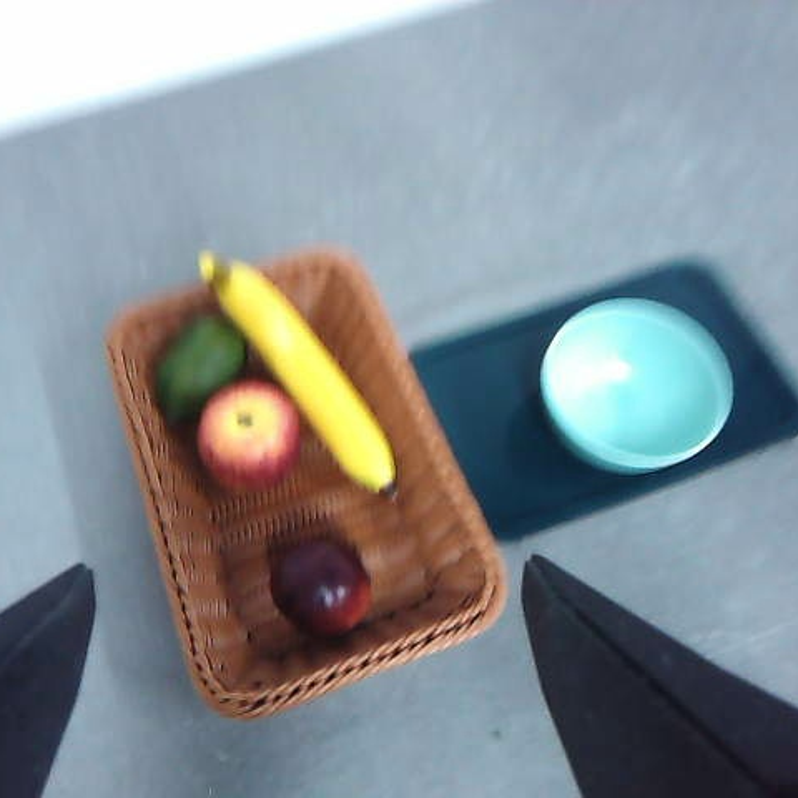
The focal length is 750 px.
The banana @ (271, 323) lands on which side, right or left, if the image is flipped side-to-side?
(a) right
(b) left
(a) right
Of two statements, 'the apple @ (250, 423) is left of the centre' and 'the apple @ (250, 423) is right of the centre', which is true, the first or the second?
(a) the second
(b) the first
(b) the first
